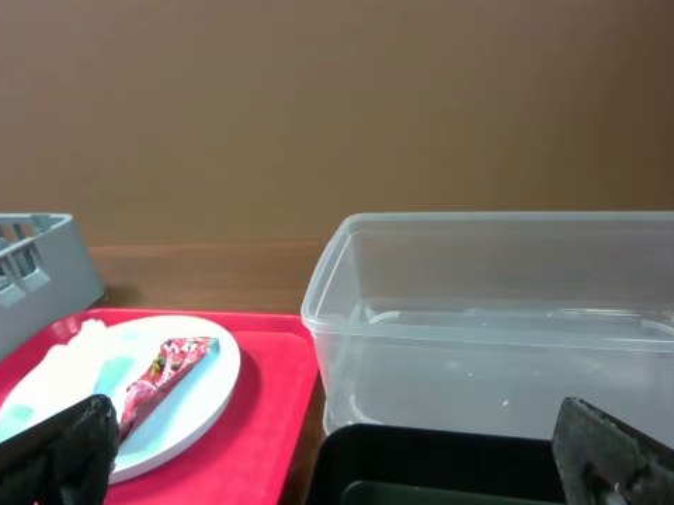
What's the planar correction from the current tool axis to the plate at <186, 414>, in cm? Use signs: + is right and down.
[-11.5, 18.5]
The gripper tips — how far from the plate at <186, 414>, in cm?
28.9
